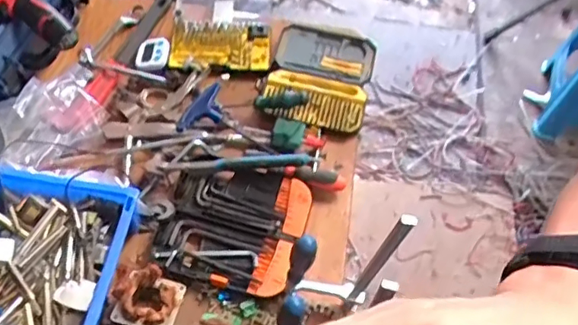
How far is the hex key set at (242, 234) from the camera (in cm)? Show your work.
Edges: (174, 195), (304, 233)
Physical size ≈ 21.3 cm
Size in the image = √((304 - 174)² + (233 - 195)²) = 135 px
Focal length ≈ 550 px
Depth = focal length × physical size / size in the image = 550 × 21.3 / 135 = 86.8 cm
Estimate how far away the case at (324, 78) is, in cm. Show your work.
Edges: (257, 83), (364, 110)
Physical size ≈ 21.1 cm
Size in the image = √((364 - 257)² + (110 - 83)²) = 110 px
Depth = focal length × physical size / size in the image = 550 × 21.1 / 110 = 105.5 cm
